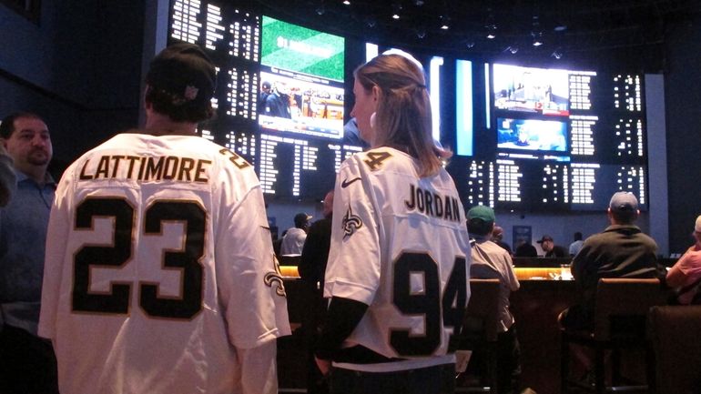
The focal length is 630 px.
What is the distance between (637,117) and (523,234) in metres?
2.73

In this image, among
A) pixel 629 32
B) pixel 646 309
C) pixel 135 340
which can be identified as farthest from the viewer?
pixel 629 32

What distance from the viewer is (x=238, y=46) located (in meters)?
7.77

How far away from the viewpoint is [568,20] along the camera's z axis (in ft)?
36.5

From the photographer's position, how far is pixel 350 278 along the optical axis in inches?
53.6

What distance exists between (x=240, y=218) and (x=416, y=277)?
0.42m

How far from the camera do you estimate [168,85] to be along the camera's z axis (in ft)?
4.87

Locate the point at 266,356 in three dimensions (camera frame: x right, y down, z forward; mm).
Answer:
(-184, 348, 1369)

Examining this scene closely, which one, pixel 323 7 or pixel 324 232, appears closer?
pixel 324 232

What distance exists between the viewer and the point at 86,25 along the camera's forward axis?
738cm

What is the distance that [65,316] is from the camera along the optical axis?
140cm

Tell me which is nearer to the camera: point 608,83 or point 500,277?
point 500,277

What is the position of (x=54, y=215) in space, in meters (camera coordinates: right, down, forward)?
(-0.69, 0.04, 1.45)

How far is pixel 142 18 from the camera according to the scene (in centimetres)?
719

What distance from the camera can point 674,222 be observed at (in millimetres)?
10664

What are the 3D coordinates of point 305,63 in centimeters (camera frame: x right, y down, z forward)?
(-62, -184, 864)

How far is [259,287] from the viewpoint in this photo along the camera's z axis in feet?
4.52

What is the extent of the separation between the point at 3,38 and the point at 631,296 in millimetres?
6049

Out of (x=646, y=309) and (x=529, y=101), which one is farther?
(x=529, y=101)

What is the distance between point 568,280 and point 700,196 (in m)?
6.71

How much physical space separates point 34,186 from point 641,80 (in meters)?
10.6

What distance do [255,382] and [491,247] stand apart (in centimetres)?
287

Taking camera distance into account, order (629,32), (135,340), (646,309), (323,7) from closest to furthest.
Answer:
(135,340) → (646,309) → (323,7) → (629,32)
